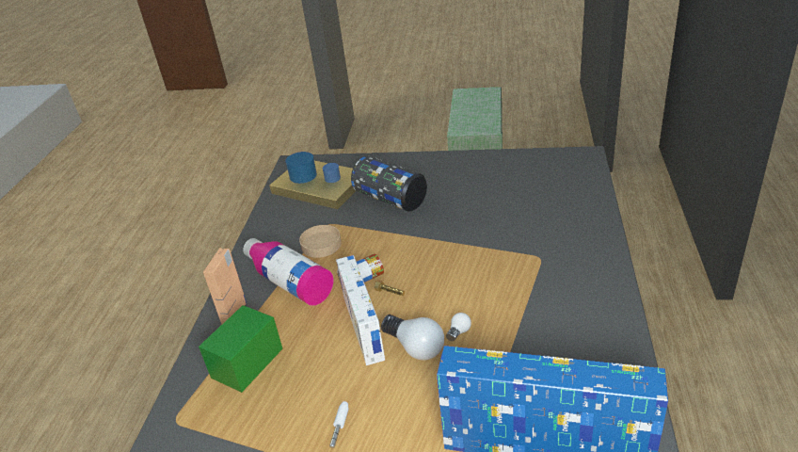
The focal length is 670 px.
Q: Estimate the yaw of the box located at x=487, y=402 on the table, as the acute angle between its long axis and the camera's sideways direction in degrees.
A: 14
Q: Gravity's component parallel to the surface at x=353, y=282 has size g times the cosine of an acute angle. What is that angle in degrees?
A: 90
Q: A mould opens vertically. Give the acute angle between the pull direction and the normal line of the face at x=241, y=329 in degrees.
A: 0
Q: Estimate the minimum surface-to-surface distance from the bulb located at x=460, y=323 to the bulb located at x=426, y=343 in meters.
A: 0.008
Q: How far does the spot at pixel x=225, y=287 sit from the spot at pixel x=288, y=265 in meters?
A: 0.093
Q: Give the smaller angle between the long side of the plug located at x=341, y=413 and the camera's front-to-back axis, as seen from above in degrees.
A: 15
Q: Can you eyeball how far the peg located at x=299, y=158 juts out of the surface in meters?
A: 0.036
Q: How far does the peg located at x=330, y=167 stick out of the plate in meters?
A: 0.024
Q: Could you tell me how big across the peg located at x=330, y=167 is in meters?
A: 0.029
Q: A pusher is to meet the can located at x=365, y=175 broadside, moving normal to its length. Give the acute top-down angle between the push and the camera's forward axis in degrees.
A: 40
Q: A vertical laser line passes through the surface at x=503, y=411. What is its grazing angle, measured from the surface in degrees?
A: 0
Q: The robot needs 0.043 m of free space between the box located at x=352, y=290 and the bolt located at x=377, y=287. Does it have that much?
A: No.
